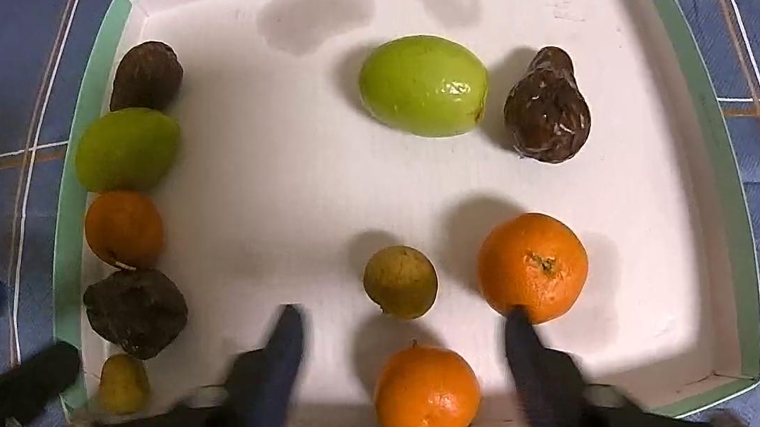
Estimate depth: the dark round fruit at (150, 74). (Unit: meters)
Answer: Approximately 0.168 meters.
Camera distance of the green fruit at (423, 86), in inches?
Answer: Approximately 5.9 inches.
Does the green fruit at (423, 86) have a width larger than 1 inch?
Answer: Yes.
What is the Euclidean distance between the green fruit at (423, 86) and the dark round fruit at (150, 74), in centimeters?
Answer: Approximately 12.6 centimeters.
